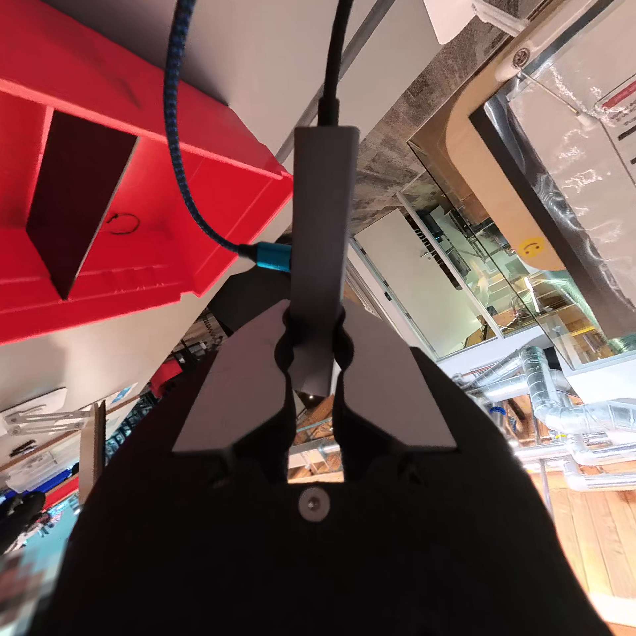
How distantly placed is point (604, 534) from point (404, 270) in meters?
3.398

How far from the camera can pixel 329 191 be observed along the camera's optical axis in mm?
100

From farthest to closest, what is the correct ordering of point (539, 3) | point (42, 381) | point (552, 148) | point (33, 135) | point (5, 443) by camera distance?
point (539, 3), point (5, 443), point (42, 381), point (552, 148), point (33, 135)

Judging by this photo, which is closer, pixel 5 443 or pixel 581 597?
pixel 581 597

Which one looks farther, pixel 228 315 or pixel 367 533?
pixel 228 315

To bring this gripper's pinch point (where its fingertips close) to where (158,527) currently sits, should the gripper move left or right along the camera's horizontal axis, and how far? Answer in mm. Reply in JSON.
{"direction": "left", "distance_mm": 27}

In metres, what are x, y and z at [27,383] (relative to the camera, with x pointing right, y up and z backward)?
(-0.644, -0.145, -0.592)

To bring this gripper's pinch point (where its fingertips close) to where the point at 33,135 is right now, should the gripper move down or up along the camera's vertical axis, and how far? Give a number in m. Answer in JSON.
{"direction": "up", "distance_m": 0.126}

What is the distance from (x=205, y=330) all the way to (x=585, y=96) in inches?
164.12

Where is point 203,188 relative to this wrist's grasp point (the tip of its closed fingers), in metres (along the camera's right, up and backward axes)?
(-0.132, 0.144, -0.166)

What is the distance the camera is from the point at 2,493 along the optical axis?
4.359 ft

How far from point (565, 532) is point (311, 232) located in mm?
3430

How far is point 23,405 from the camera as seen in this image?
2.222 feet

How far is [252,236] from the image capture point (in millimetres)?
307

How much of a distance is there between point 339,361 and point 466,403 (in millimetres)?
48

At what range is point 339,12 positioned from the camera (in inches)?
3.84

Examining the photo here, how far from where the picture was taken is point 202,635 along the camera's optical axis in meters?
0.037

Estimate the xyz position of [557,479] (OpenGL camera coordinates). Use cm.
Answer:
(226.5, -153.1, -252.5)

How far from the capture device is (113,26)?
0.558 feet

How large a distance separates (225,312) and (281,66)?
0.910 metres

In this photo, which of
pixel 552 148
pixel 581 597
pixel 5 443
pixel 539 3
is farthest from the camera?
pixel 539 3

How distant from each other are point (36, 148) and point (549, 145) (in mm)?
440

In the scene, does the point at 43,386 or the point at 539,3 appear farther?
the point at 539,3

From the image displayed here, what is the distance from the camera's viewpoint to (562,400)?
2.557 meters

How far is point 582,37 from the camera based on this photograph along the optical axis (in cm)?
21.3

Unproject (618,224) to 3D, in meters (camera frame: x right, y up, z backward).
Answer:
(0.309, 0.096, -0.274)

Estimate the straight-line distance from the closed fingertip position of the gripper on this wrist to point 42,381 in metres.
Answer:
0.820
